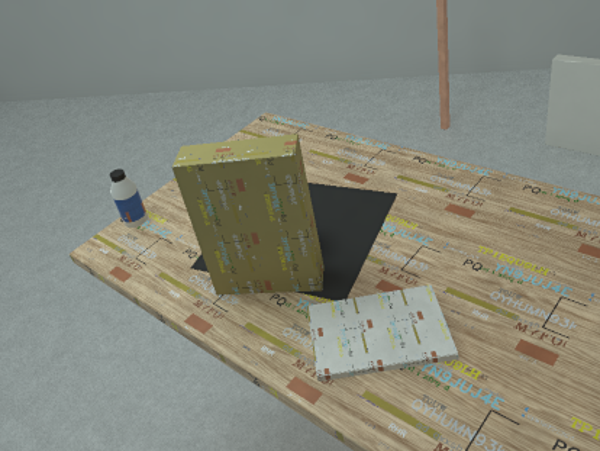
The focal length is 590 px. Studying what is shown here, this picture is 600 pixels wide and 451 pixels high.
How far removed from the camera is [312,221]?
946 millimetres

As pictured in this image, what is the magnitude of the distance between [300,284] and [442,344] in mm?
248

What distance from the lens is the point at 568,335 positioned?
0.861 meters

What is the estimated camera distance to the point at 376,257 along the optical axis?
3.416ft

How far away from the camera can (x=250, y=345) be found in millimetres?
932

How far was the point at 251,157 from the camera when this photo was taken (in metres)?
0.840

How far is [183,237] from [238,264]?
242 mm

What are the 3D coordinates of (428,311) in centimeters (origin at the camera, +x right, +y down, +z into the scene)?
(19.2, 12.9, 91.6)

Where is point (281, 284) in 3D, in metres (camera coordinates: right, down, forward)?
(-0.033, 0.100, 0.997)

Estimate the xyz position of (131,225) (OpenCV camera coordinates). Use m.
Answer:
(-0.360, 0.001, 1.222)

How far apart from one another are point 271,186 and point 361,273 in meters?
0.252

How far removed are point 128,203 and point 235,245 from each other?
0.354m

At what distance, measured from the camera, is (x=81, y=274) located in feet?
8.595

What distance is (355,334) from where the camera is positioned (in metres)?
0.903

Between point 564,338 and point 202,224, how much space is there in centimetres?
54.9

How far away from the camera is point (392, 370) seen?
0.860 m

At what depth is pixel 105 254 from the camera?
1.170m
